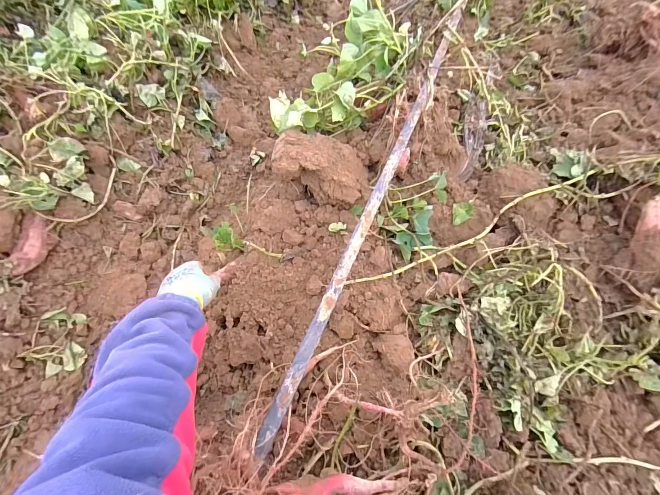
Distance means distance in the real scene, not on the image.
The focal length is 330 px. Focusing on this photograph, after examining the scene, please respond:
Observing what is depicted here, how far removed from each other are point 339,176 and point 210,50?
0.908 meters

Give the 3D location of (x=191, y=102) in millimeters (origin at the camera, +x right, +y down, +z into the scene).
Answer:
(-461, -482, 1090)

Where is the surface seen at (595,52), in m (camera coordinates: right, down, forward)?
(0.987, -0.723, 1.216)

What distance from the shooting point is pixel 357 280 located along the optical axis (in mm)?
639

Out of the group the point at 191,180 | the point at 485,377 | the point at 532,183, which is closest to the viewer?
the point at 485,377

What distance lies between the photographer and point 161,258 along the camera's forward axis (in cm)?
93.5

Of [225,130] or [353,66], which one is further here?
[225,130]

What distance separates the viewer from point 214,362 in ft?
2.065

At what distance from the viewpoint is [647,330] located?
62.3cm

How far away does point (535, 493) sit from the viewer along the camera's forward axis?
0.496 m

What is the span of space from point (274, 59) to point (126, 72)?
0.674m

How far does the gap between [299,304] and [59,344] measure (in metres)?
0.626

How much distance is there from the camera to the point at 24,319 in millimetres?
765

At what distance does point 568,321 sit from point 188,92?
1226 millimetres

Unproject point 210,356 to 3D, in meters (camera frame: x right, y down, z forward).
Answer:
(-0.229, 0.210, 0.628)

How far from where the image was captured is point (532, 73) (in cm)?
121.1

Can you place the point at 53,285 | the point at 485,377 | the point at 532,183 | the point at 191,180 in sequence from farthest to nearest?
the point at 191,180 > the point at 53,285 > the point at 532,183 > the point at 485,377

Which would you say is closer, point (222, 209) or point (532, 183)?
point (532, 183)

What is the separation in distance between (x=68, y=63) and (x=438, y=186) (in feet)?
3.648

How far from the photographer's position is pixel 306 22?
1574 mm

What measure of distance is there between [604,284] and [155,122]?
1.268 meters

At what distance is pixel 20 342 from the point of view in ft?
2.462

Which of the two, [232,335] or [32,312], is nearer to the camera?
[232,335]
